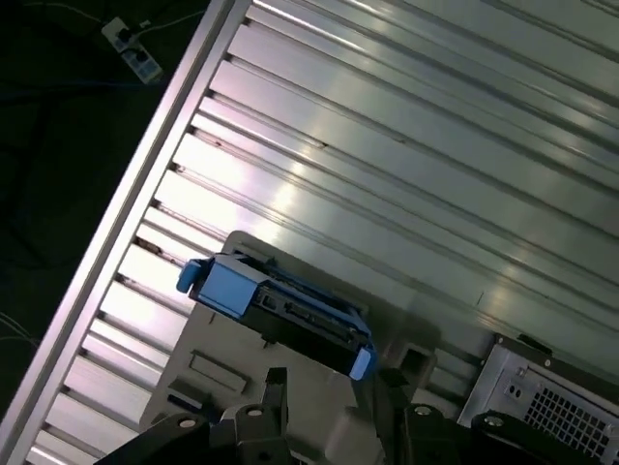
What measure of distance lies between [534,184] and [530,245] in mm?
58

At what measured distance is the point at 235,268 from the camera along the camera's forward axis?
0.700 feet

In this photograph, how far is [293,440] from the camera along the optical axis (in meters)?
0.350

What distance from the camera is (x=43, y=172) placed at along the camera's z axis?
120.0 cm

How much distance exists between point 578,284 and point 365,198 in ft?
0.712

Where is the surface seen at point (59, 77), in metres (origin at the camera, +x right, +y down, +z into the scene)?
(-0.793, -0.509, 1.215)

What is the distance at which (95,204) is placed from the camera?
1.199 metres

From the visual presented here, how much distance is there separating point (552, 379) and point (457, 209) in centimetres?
16.2

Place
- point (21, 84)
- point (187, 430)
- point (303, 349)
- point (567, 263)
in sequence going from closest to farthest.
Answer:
1. point (187, 430)
2. point (303, 349)
3. point (567, 263)
4. point (21, 84)

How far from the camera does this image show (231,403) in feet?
1.155

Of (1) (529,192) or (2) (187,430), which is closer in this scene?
(2) (187,430)

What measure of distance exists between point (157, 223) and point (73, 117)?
1.085 m

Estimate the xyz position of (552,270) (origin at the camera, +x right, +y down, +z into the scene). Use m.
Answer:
(0.232, 0.032, 0.359)

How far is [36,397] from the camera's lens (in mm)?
371

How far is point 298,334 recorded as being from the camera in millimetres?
208

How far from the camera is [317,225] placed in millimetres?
367

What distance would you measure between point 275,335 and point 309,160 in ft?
0.680

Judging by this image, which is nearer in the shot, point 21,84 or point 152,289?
point 152,289

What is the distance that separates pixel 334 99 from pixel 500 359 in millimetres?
287

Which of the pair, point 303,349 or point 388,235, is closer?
point 303,349

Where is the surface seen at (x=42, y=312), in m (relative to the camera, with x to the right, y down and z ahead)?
(-0.836, 0.238, 1.197)

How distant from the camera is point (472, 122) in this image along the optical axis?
1.205 feet

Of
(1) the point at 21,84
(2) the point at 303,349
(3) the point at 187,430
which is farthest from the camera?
(1) the point at 21,84
